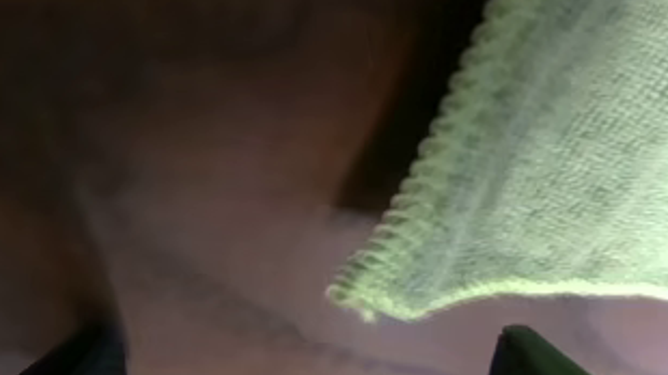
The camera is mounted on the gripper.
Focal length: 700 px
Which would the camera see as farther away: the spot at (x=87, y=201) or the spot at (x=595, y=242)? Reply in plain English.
The spot at (x=595, y=242).
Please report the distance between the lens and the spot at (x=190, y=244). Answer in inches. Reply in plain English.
About 3.7 in.
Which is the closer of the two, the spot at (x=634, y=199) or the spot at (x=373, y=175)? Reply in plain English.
The spot at (x=373, y=175) is closer.
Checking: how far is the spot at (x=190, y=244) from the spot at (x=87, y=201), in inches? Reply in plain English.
Around 0.7 in.
